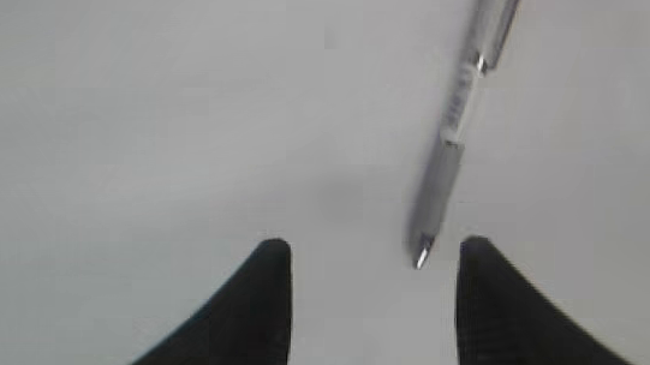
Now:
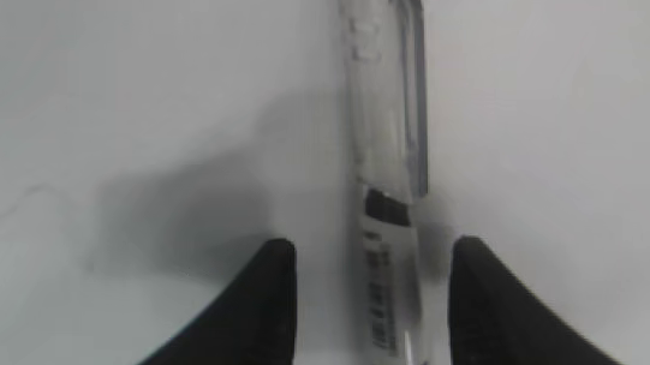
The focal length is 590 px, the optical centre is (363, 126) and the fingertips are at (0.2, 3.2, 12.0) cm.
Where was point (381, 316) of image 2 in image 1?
[455, 112]
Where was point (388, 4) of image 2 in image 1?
out of view
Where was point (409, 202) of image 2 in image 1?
[488, 63]
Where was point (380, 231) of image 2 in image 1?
[471, 70]
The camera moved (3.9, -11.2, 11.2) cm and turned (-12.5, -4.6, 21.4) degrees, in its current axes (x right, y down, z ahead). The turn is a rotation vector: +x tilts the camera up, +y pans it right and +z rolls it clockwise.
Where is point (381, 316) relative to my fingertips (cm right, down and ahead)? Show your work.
Same point in image 1: (455, 112)
Lens distortion: small
Corrected for the turn = (455, 112) rotated by (12.5, 4.6, -21.4) degrees = (471, -62)
Disparity in y = -62 - 316 = -378 px
Pixels from centre = -62 - 126 = -188 px
Depth = (focal length * move down - pixels from centre * move ahead) / disparity = (590 * (-11.2) - (-188) * 11.2) / (-378) = (-6608 - (-2105.6)) / (-378) = -4502.4 / (-378) = 11.9 cm
Right of the camera = (x - centre x) * depth / focal length = (381 - 363) * 11.9 / 590 = 0.4 cm
Down from the camera = (y - centre y) * depth / focal length = (316 - 126) * 11.9 / 590 = 3.8 cm
From the fingertips = (right, down, depth) - fingertips = (0.4, 3.8, 11.9) - (0.2, 3.2, 12.0) = (0.2, 0.6, -0.1) cm
Between the fingers? yes
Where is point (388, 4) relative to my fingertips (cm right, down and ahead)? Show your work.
Same point in image 1: out of view, so can't triangulate
Estimated depth ~ 10.9 cm
Right of the camera = (x - centre x) * depth / focal length = (388 - 363) * 10.9 / 590 = 0.5 cm
Down from the camera = (y - centre y) * depth / focal length = (4 - 126) * 10.9 / 590 = -2.3 cm
From the fingertips = (right, down, depth) - fingertips = (0.5, -2.3, 10.9) - (0.2, 3.2, 12.0) = (0.3, -5.5, -1.1) cm
Between the fingers? no
